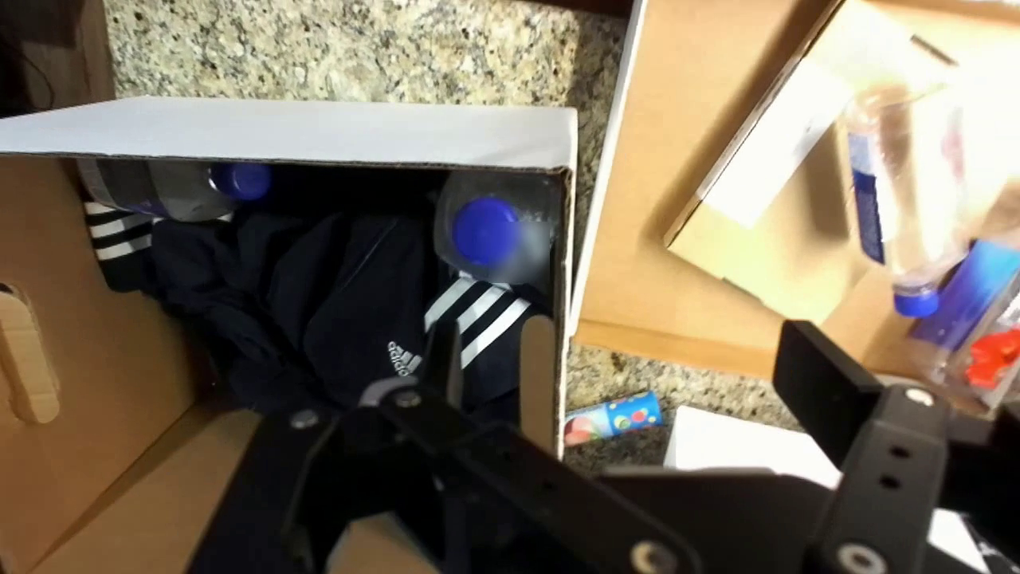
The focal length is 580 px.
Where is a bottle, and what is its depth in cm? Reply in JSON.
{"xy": [178, 190], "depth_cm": 37.5}
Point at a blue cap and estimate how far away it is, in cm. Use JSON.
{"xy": [487, 232], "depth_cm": 25.7}
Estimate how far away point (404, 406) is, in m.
0.112
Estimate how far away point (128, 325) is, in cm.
51.8
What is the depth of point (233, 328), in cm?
49.0
